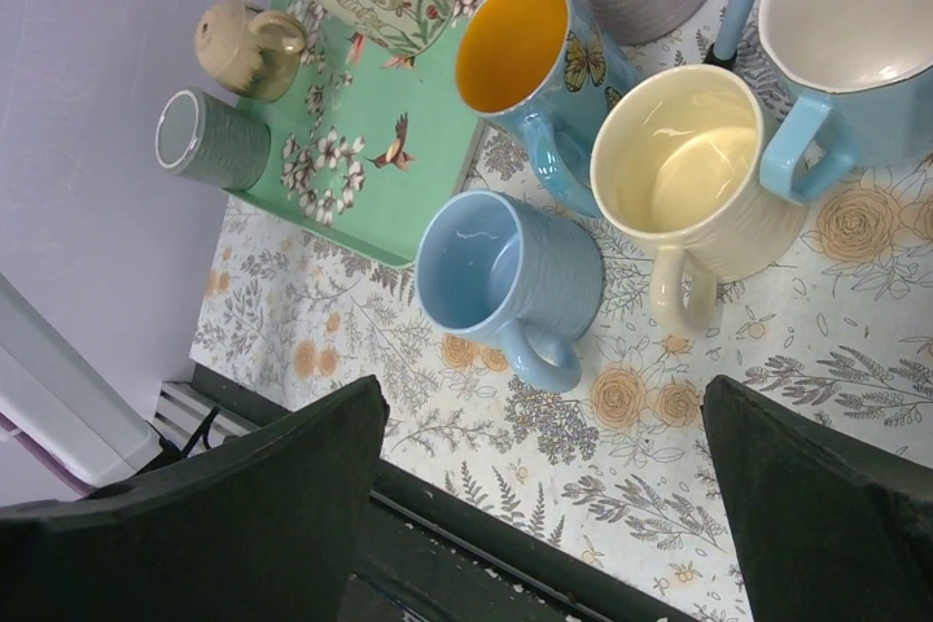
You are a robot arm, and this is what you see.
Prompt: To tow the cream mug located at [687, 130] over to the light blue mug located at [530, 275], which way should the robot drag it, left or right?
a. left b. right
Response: a. left

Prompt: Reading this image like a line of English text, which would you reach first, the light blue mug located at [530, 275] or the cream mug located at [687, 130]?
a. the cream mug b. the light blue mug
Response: b. the light blue mug

